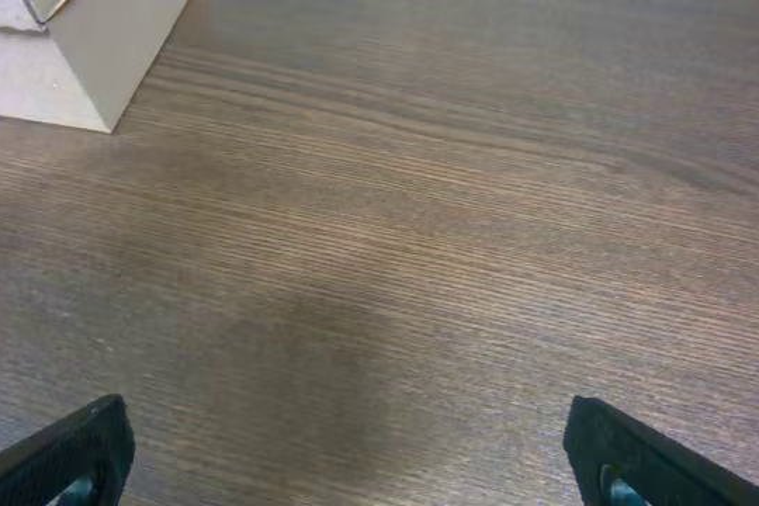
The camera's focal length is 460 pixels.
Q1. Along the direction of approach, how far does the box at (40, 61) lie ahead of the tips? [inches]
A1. 5.8 in

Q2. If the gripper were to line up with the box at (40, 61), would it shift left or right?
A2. Left

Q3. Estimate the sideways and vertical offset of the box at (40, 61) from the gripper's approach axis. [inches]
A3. Left 5.6 in / up 2.5 in

